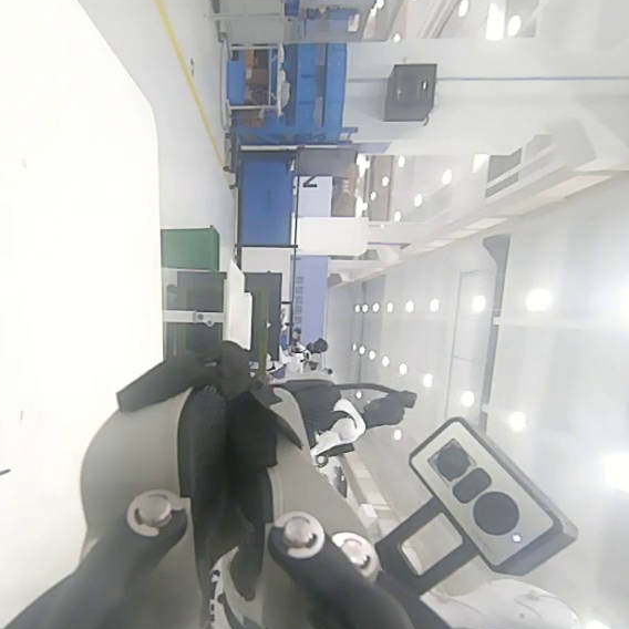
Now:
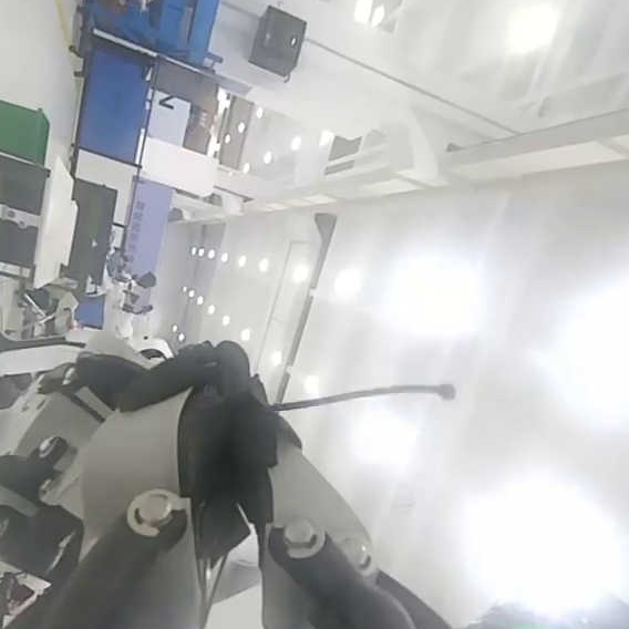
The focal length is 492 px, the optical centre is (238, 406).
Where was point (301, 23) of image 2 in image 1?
[431, 67]
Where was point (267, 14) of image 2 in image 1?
[394, 73]
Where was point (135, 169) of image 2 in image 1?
[292, 250]
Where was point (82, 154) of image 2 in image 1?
[245, 251]
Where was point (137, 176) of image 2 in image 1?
[295, 255]
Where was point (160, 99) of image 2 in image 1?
[304, 182]
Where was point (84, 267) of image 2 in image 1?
[263, 347]
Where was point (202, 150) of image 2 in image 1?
[350, 213]
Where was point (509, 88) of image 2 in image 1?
out of view
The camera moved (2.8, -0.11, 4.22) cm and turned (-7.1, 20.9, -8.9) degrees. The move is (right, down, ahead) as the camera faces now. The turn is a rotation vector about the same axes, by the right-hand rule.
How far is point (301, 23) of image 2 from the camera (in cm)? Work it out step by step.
Same point in image 1: (431, 67)
Lens distortion: small
Corrected for the turn = (431, 67) rotated by (7.1, -20.9, 8.9) degrees = (305, 28)
Disparity in y = 28 - 23 = 5 px, too small to triangulate
Depth ≈ 471.8 cm
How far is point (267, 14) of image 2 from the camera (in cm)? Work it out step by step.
Same point in image 1: (394, 73)
Lens distortion: small
Corrected for the turn = (394, 73) rotated by (7.1, -20.9, 8.9) degrees = (271, 19)
Disparity in y = 19 - 14 = 5 px, too small to triangulate
Depth ≈ 464.6 cm
